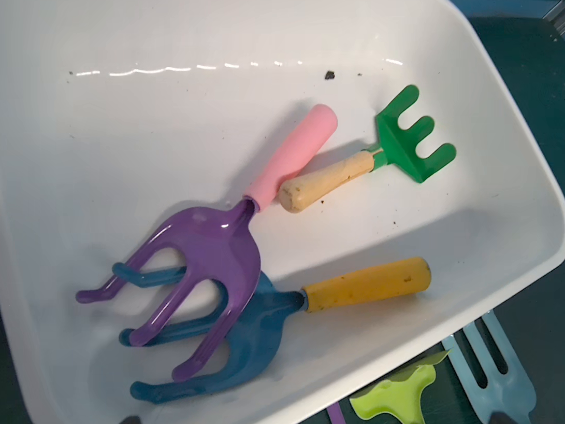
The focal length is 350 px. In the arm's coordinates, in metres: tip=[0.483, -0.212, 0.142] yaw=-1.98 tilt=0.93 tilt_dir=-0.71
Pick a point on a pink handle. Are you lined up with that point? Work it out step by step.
Pink handle: at (294, 154)
Where the gripper would land if it went straight down: (244, 394)
Gap right in the image: about 0.026 m
Gap up in the image: about 0.146 m
Image right, in the arm's axes = (cos(yaw), sin(yaw)) = (cos(-1.98), sin(-1.98)) = (-0.398, -0.917)
Image up, in the arm's axes = (-sin(yaw), cos(yaw)) = (0.917, -0.398)
Move = gap right * image right + gap up * image up = 0.026 * (-0.398, -0.917) + 0.146 * (0.917, -0.398) = (0.124, -0.082) m
Target = tip + move = (0.483, -0.212) + (0.124, -0.082) = (0.607, -0.294) m
Distance to move = sqrt(0.124^2 + (-0.082)^2) = 0.149 m
Lined up (within 0.02 m)? 0.149 >= 0.02, so no
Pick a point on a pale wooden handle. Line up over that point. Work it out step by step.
Pale wooden handle: at (366, 165)
Where the gripper would land if it went straight down: (244, 394)
Gap right in the image: about 0.087 m
Gap up in the image: about 0.151 m
Image right, in the arm's axes = (cos(yaw), sin(yaw)) = (cos(-1.98), sin(-1.98)) = (-0.398, -0.917)
Image up, in the arm's axes = (-sin(yaw), cos(yaw)) = (0.917, -0.398)
Move = gap right * image right + gap up * image up = 0.087 * (-0.398, -0.917) + 0.151 * (0.917, -0.398) = (0.104, -0.140) m
Target = tip + move = (0.483, -0.212) + (0.104, -0.140) = (0.587, -0.352) m
Distance to move = sqrt(0.104^2 + (-0.140)^2) = 0.174 m
Lined up already (within 0.02 m)? 0.174 >= 0.02, so no
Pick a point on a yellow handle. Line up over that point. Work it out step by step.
Yellow handle: at (366, 284)
Where the gripper would land if it went straight down: (244, 394)
Gap right in the image: about 0.078 m
Gap up in the image: about 0.060 m
Image right, in the arm's axes = (cos(yaw), sin(yaw)) = (cos(-1.98), sin(-1.98)) = (-0.398, -0.917)
Image up, in the arm's axes = (-sin(yaw), cos(yaw)) = (0.917, -0.398)
Move = gap right * image right + gap up * image up = 0.078 * (-0.398, -0.917) + 0.060 * (0.917, -0.398) = (0.024, -0.095) m
Target = tip + move = (0.483, -0.212) + (0.024, -0.095) = (0.507, -0.307) m
Distance to move = sqrt(0.024^2 + (-0.095)^2) = 0.098 m
Lined up already (within 0.02 m)? 0.098 >= 0.02, so no
